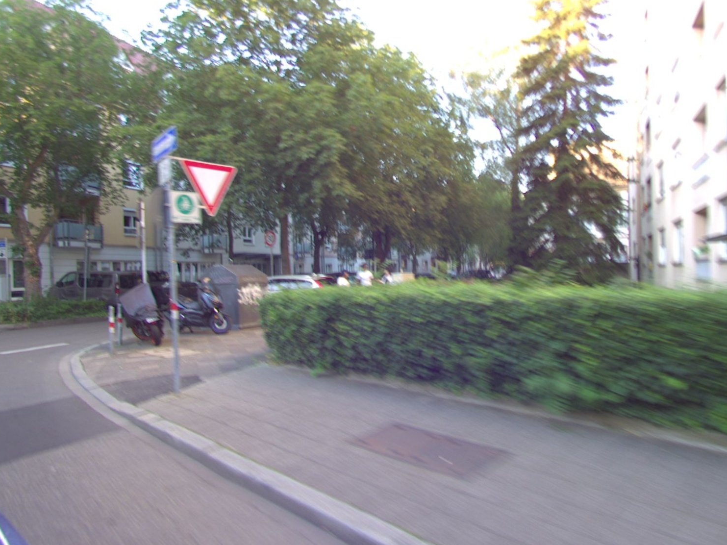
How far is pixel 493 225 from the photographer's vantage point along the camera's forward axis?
24.4 m

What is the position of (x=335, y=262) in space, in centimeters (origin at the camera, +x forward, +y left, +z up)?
(5398, 305, 107)

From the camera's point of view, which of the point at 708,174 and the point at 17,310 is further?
the point at 17,310

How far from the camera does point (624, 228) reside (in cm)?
2090

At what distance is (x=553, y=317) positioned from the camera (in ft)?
15.2

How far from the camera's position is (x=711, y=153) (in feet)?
41.6

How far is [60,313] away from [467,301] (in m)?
19.1

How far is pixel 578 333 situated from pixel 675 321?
2.58 feet

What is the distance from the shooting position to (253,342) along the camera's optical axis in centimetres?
1071

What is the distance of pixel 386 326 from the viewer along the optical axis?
19.9ft

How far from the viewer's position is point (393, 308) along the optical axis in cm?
595

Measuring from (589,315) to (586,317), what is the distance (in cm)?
11

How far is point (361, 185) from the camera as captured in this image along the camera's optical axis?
58.6ft

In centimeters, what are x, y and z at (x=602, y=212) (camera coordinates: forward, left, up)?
(2138, -1061, 256)

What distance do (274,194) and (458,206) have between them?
1040cm

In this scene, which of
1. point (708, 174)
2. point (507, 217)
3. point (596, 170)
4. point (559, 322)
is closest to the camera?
point (559, 322)

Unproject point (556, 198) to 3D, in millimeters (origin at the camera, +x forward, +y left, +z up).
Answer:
(21987, -8800, 3290)

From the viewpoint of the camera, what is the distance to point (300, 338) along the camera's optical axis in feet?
24.7

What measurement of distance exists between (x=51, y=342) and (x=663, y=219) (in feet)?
73.1

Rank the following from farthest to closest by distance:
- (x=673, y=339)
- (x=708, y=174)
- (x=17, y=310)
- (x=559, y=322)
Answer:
(x=17, y=310) → (x=708, y=174) → (x=559, y=322) → (x=673, y=339)

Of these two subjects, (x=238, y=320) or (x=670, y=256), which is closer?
(x=238, y=320)

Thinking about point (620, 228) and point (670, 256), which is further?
point (620, 228)

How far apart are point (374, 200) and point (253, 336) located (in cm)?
874
